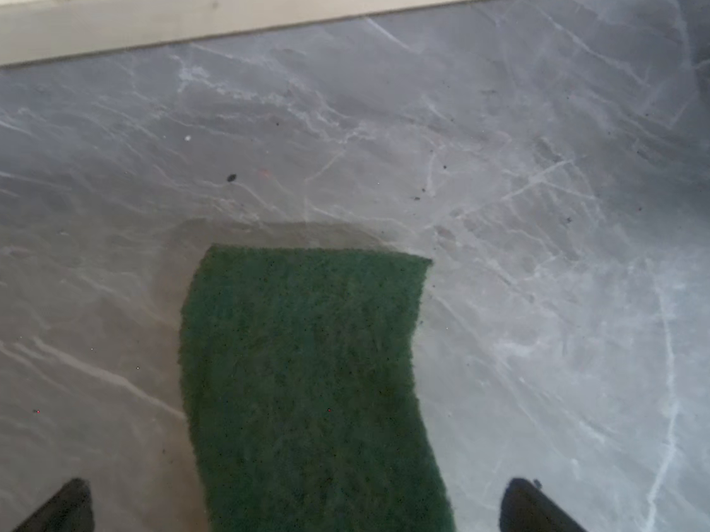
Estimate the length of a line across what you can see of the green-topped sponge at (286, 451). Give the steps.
Real size ≈ 6.2 cm
Edges: (196, 459), (427, 440)
Size in pixels = √((427 - 196)² + (459 - 440)²) = 232 px
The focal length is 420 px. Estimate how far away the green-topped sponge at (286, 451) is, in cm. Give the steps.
Depth = focal length · real size / size in pixels = 420 · 6.2 / 232 = 11.2 cm
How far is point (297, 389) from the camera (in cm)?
11.7
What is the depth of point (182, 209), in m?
0.149
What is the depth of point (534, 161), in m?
0.158
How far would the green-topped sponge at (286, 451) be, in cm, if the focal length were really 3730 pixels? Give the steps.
Depth = focal length · real size / size in pixels = 3730 · 6.2 / 232 = 99.7 cm
